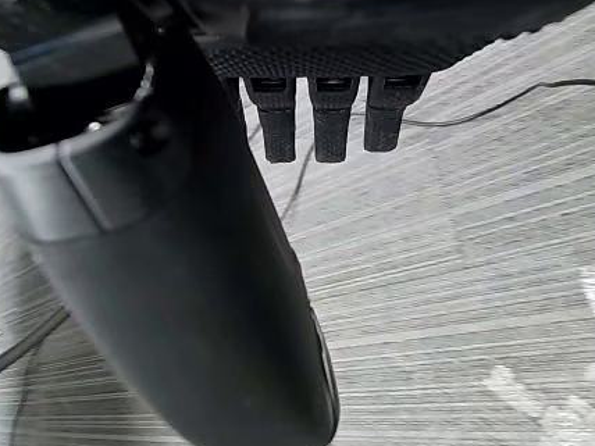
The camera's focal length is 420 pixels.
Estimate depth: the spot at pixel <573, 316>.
56 centimetres
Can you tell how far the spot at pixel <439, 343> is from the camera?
68 centimetres
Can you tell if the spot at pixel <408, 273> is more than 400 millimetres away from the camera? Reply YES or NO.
YES
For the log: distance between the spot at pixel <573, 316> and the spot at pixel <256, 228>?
64 centimetres
